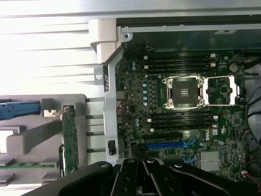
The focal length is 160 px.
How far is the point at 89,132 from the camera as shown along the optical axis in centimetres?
37.9

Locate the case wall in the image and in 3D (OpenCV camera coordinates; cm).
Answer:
(111, 102), at (-2.6, 0.4, 21.9)

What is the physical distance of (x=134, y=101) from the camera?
14.16 inches

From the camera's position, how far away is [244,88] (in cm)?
36.7

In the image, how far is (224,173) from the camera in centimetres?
37.2

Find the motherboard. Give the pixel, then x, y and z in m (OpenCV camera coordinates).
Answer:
(134, 94), at (0.010, -0.013, 0.359)

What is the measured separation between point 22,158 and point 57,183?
371mm

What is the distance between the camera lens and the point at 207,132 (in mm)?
367

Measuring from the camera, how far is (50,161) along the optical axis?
35.2cm

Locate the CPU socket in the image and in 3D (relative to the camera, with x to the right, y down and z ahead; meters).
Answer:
[182, 93], at (0.118, -0.015, 0.361)

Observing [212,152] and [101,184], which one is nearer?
[101,184]

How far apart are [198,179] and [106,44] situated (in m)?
0.182

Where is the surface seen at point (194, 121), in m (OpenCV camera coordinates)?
(0.146, 0.050, 0.362)

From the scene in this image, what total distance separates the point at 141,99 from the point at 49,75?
220 millimetres

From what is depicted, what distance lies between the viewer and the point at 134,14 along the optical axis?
0.370 metres

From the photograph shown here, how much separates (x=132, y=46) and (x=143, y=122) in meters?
0.167

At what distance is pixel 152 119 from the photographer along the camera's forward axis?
0.355m

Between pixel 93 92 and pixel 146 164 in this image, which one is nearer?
pixel 146 164

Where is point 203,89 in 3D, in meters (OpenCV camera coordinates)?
(0.163, -0.024, 0.356)

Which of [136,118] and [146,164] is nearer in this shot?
[146,164]
